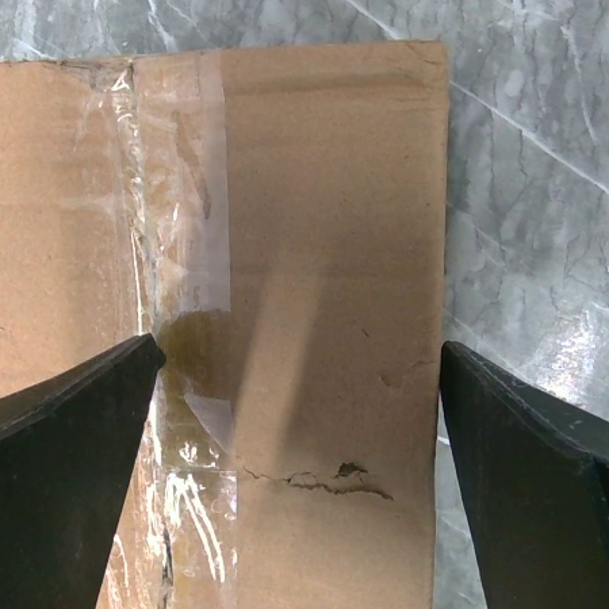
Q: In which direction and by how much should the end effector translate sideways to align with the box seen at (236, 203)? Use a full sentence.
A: The side-to-side move that centers the gripper on the box is 0.6 inches to the left.
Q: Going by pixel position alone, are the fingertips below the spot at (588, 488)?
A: No.
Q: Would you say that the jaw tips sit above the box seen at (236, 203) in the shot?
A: No.
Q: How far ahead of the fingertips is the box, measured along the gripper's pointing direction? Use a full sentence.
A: The along-axis distance from the fingertips to the box works out to 0.8 inches.
